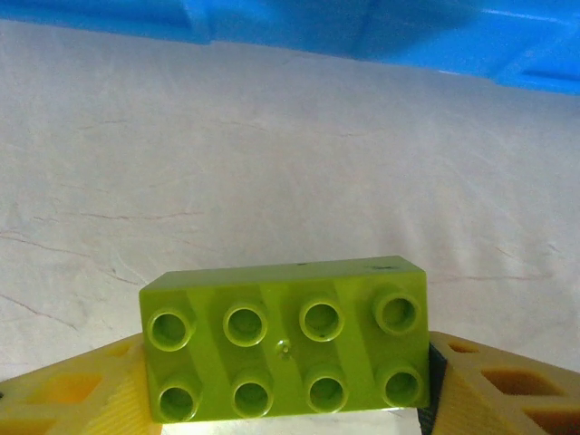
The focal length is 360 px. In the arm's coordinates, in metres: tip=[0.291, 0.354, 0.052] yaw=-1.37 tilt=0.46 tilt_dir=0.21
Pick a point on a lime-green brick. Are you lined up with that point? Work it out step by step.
Lime-green brick: pixel (285, 349)
Spot straight below the gripper: (291, 353)
Error right in the image ~ -0.002 m
Error up in the image ~ 0.007 m
Image right, in the arm's axes = (cos(yaw), sin(yaw)) = (cos(-1.37), sin(-1.37)) = (0.199, -0.980)
Image up, in the arm's axes = (-sin(yaw), cos(yaw)) = (0.980, 0.199)
Move = error right * image right + error up * image up = -0.002 * (0.199, -0.980) + 0.007 * (0.980, 0.199) = (0.006, 0.003) m
Target = tip + move = (0.291, 0.354) + (0.006, 0.003) = (0.297, 0.357) m
Length of the move = sqrt(0.006**2 + 0.003**2) = 0.007 m
Lined up (within 0.02 m)? 0.007 < 0.02, so yes
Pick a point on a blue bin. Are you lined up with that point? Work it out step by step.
Blue bin: pixel (362, 36)
Spot straight below the gripper: (291, 353)
Error right in the image ~ 0.022 m
Error up in the image ~ 0.088 m
Image right, in the arm's axes = (cos(yaw), sin(yaw)) = (cos(-1.37), sin(-1.37)) = (0.199, -0.980)
Image up, in the arm's axes = (-sin(yaw), cos(yaw)) = (0.980, 0.199)
Move = error right * image right + error up * image up = 0.022 * (0.199, -0.980) + 0.088 * (0.980, 0.199) = (0.091, -0.004) m
Target = tip + move = (0.291, 0.354) + (0.091, -0.004) = (0.382, 0.350) m
Length of the move = sqrt(0.091**2 + (-0.004)**2) = 0.091 m
Lined up (within 0.02 m)? 0.091 >= 0.02, so no
